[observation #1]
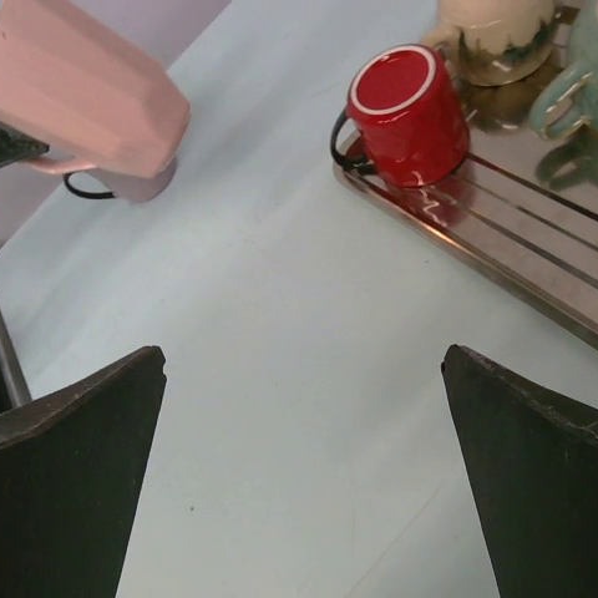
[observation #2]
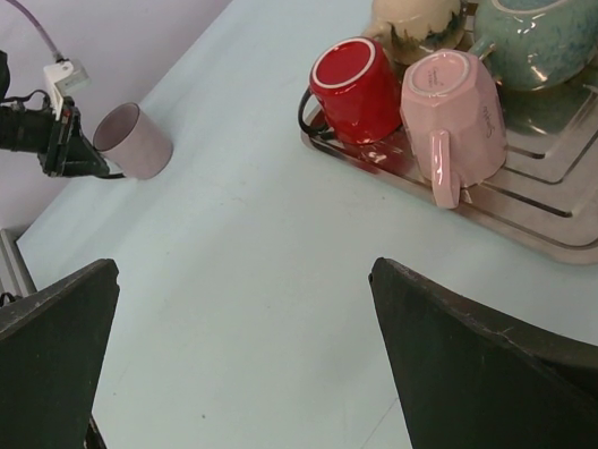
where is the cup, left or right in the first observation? Left
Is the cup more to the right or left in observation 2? Right
